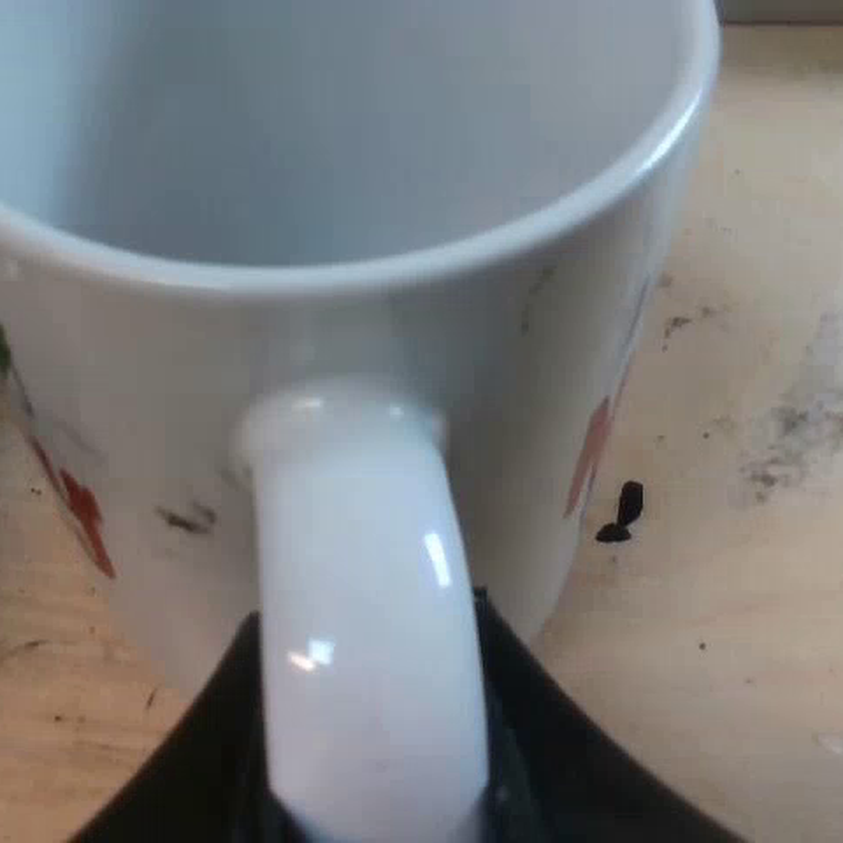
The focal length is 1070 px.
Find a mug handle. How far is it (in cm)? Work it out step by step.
Position in the image: (374, 710)
Edge pixels: (263, 623), (471, 602)
Size in pixels = sqrt((471 - 263)^2 + (623 - 602)^2) = 209 px
Real size ≈ 1.6 cm
Distance = focal length * real size / size in pixels = 1070 * 1.6 / 209 = 8.2 cm
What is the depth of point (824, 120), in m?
0.23
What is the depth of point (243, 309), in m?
0.09
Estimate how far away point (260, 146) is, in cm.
17.4
